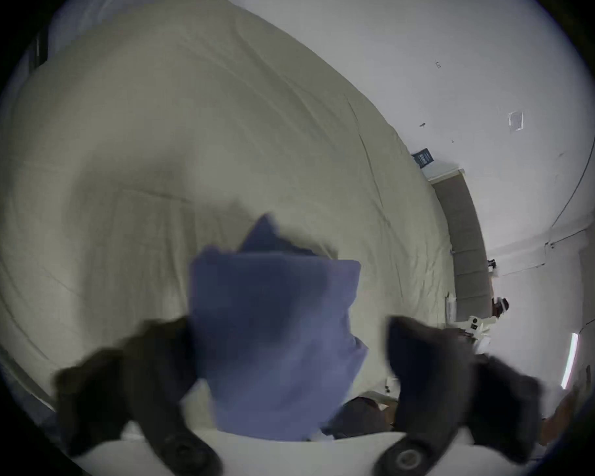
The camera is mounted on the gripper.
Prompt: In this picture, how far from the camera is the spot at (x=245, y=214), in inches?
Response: 8.0 in

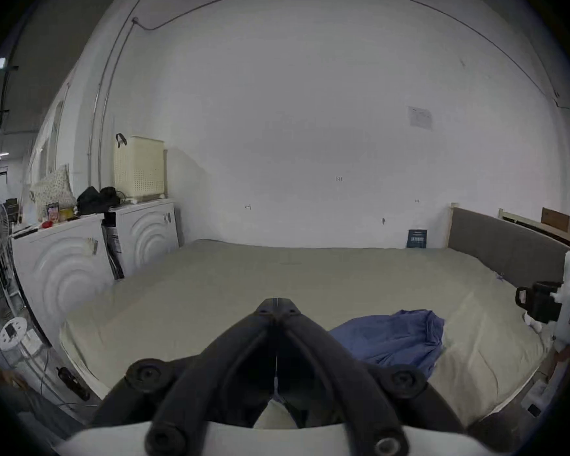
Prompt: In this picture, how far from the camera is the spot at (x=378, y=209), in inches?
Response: 46.7 in

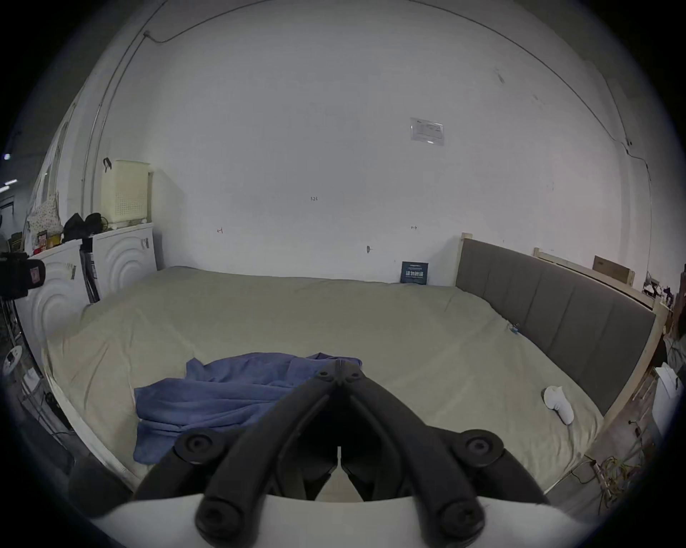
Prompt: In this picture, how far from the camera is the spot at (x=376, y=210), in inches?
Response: 45.0 in

